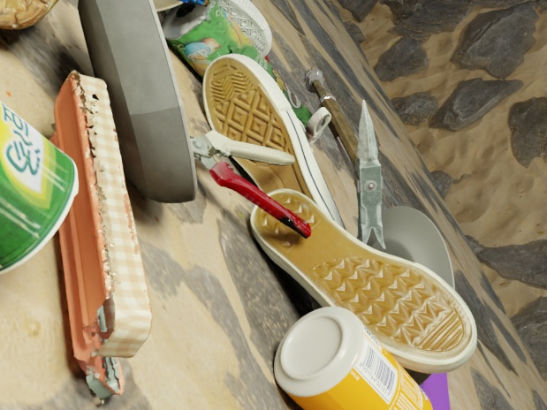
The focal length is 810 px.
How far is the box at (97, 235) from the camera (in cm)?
44.5
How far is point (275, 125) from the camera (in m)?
0.808
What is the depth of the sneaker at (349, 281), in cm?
73.9
